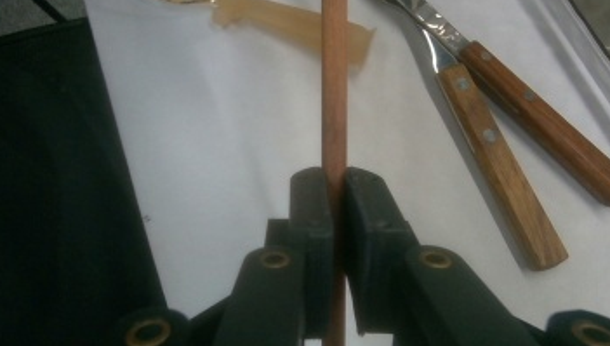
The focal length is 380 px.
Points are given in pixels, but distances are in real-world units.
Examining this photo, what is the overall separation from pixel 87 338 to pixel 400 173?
0.530ft

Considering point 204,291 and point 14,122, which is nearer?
point 204,291

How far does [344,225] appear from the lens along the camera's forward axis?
89 mm

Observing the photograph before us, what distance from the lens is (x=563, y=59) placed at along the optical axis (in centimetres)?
19.4

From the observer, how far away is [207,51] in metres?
0.19

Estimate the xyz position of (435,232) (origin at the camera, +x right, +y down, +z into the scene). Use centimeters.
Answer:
(5.8, 2.6, 16.9)

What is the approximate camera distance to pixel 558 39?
0.20 metres

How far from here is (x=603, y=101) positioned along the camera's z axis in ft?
0.62

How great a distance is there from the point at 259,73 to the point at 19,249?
5.45 inches

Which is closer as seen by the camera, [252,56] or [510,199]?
[510,199]

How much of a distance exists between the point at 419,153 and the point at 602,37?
113 mm

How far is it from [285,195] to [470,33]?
127mm

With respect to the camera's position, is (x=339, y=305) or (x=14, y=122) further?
(x=14, y=122)

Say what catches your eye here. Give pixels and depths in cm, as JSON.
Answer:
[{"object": "brown wooden chopstick", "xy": [334, 68], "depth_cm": 8.7}]

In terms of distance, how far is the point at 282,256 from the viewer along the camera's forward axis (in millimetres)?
67

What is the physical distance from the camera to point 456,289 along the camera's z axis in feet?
0.19

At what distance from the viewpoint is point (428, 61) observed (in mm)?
190

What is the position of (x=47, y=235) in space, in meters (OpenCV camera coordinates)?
(-0.126, 0.031, 0.183)
